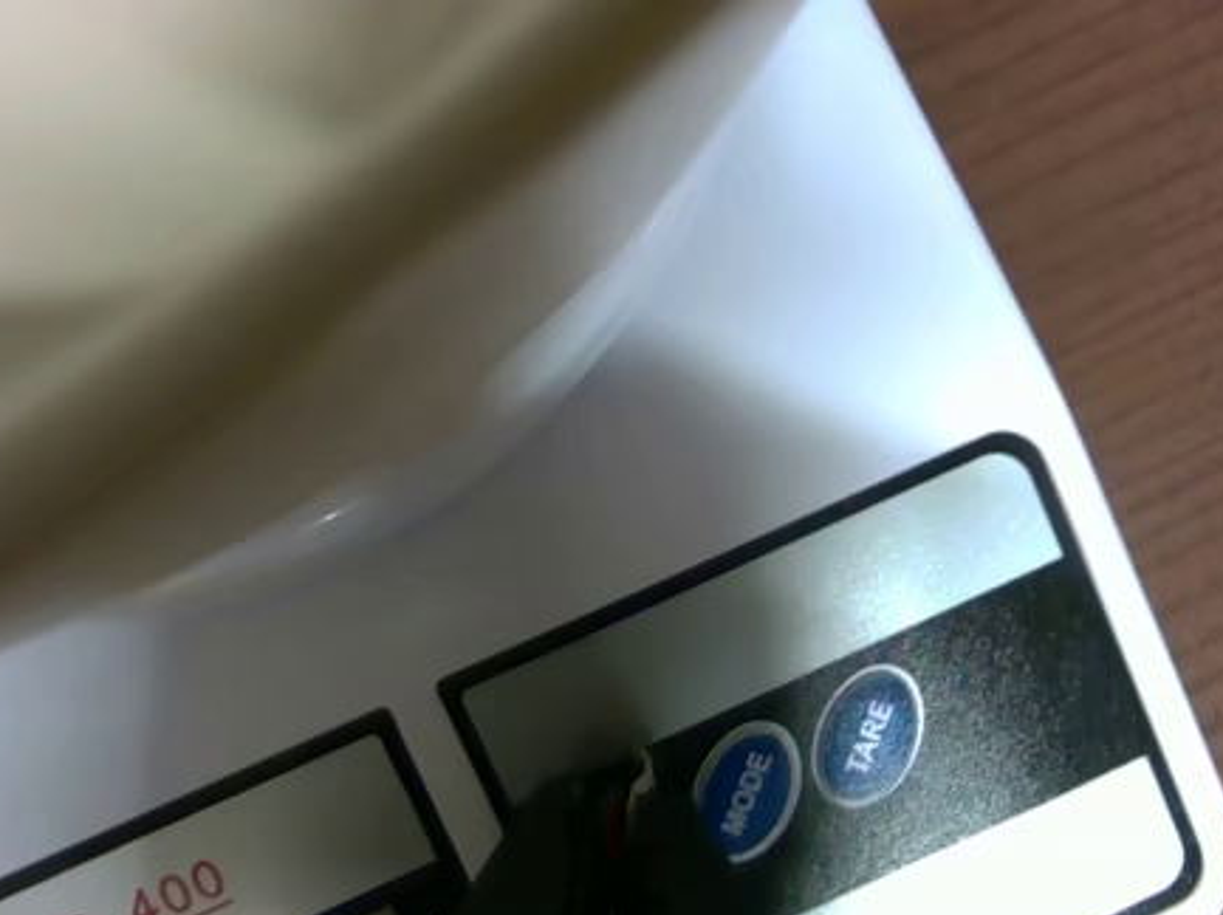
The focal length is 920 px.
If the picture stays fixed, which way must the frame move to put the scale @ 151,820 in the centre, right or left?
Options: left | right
left
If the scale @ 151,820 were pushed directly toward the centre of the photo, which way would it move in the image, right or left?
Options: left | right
right
